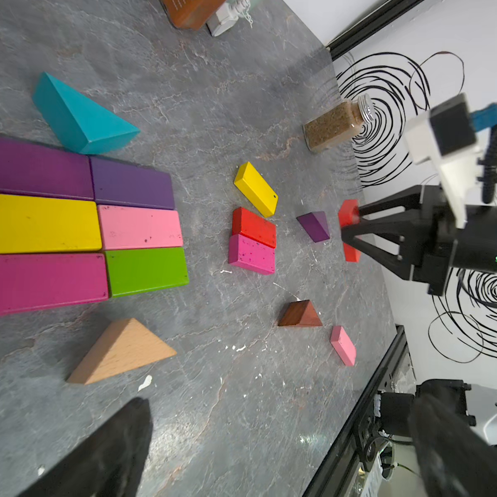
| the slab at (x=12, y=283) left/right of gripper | Left. |
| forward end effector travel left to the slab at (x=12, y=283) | 0.059 meters. |
